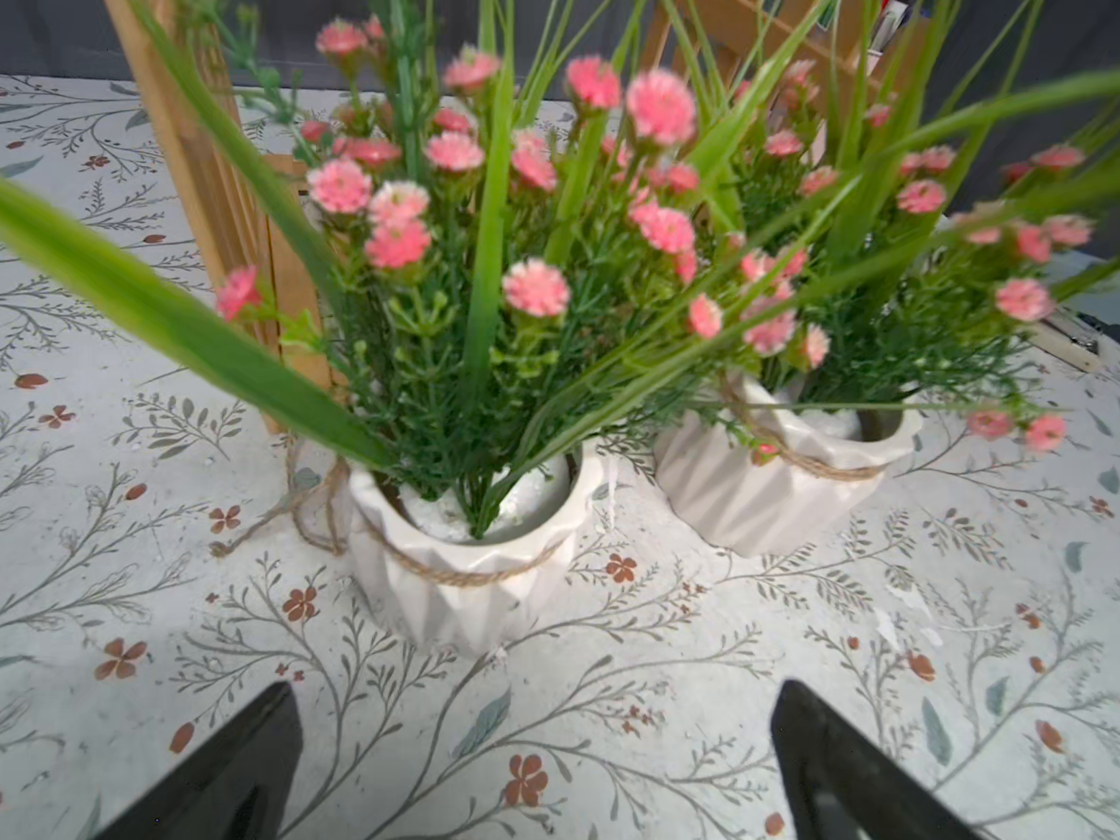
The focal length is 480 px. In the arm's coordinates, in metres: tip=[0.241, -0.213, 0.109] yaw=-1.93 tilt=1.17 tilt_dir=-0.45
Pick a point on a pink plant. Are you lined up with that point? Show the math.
Pink plant: at (536, 285)
Where the gripper would land, going straight down: (479, 772)
Gap right in the picture ≈ -0.011 m (measured parallel to the ground, though from here the point appears right of the landing spot)
Gap up in the picture ≈ 0.041 m
Picture right, in the arm's axes = (cos(yaw), sin(yaw)) = (cos(-1.93), sin(-1.93)) = (-0.352, -0.936)
Picture up, in the arm's axes = (-sin(yaw), cos(yaw)) = (0.936, -0.352)
Move = gap right × picture right + gap up × picture up = -0.011 × (-0.352, -0.936) + 0.041 × (0.936, -0.352) = (0.042, -0.004) m
Target = tip + move = (0.241, -0.213) + (0.042, -0.004) = (0.283, -0.217) m
Length of the move = √(0.042² + (-0.004)²) = 0.042 m
Lined up (within 0.02 m)? 0.042 ≥ 0.02, so no
